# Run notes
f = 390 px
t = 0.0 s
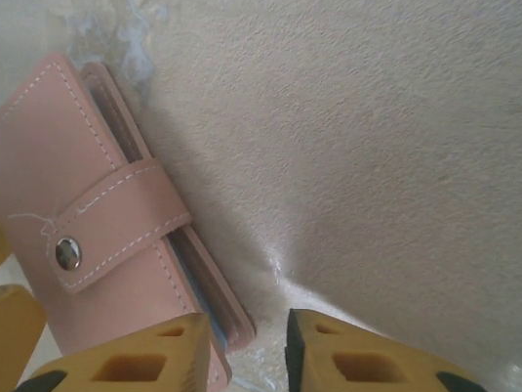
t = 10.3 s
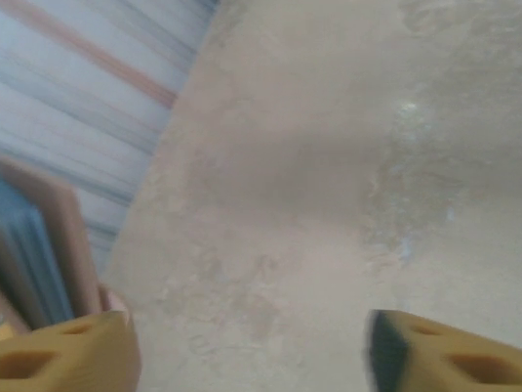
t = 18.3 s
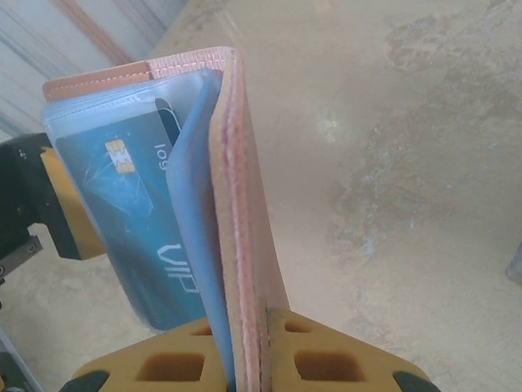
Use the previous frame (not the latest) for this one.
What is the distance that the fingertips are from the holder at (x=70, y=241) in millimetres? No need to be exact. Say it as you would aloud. sixty-eight millimetres
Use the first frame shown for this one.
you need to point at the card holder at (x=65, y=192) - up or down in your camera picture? up
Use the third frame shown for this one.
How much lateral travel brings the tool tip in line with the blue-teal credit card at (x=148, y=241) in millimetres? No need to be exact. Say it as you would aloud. left: thirty-five millimetres
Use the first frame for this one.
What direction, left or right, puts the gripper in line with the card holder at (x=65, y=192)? left
